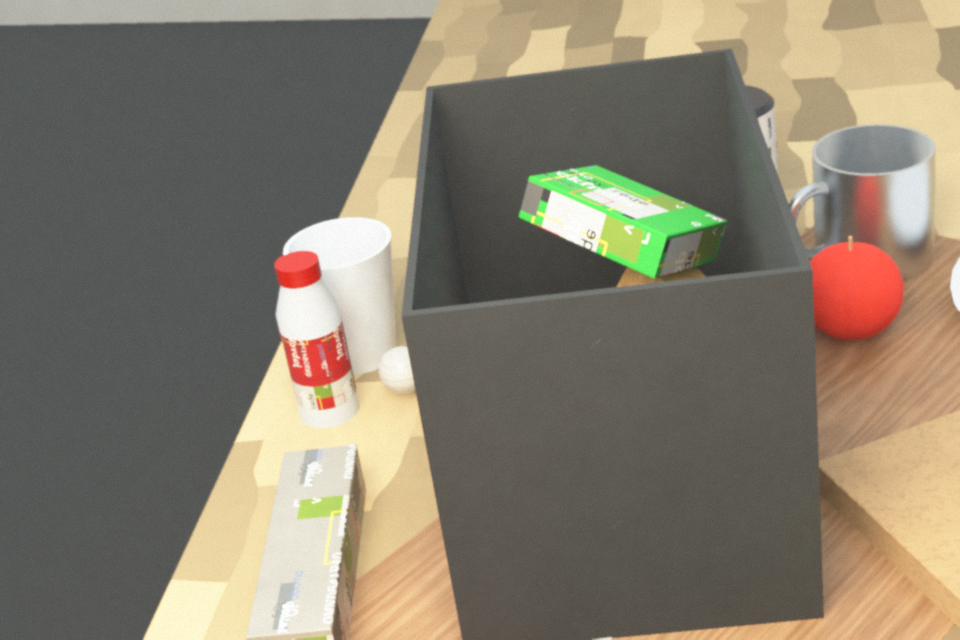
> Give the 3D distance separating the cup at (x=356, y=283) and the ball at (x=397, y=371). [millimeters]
69
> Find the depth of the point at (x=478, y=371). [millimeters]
774
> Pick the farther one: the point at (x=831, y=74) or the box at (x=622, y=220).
point at (x=831, y=74)
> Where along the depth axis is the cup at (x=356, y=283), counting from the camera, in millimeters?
1095
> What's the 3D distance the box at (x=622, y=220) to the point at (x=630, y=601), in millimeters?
215
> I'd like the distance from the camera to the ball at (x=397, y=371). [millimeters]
1089
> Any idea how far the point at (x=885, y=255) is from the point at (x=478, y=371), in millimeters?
414
